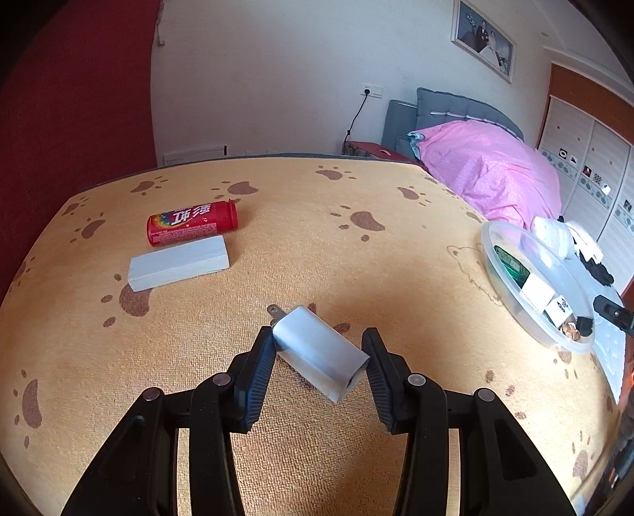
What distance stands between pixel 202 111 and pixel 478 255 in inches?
58.90

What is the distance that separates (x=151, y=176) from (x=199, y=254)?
0.913ft

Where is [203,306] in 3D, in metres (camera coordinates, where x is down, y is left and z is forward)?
(0.027, 0.085, 0.166)

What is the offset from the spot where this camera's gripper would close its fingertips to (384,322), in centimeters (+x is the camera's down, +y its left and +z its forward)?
(0.5, -5.1, 4.7)

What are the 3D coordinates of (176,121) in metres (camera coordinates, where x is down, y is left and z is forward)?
(-0.863, 0.822, 1.057)

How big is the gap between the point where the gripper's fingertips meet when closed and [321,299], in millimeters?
57

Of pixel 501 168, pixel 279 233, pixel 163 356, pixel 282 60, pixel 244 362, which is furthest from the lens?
pixel 282 60

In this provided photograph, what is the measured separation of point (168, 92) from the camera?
0.910m

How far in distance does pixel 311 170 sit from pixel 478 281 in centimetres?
29.6

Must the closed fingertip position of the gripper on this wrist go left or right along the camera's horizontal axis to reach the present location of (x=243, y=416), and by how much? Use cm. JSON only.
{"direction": "left", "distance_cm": 2.3}

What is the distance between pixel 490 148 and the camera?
3.295 feet

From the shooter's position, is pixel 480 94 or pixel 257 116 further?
pixel 480 94

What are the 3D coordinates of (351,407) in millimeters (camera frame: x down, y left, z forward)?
(81, -20, 127)

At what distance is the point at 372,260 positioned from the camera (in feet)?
0.747

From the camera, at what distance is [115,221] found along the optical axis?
22.9 centimetres

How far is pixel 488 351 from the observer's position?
16.3cm

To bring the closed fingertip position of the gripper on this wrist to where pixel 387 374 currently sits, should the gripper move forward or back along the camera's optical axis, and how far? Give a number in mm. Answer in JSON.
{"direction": "back", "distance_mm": 48}

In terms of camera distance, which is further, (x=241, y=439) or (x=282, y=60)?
(x=282, y=60)

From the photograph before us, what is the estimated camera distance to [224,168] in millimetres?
352

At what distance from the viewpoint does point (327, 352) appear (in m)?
0.101

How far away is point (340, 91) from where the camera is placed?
1268 mm

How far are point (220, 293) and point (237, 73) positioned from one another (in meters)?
1.451

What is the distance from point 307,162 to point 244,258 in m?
0.268

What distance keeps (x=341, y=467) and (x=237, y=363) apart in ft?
0.273

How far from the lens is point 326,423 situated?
0.391ft

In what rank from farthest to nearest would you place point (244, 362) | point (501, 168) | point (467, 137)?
1. point (467, 137)
2. point (501, 168)
3. point (244, 362)
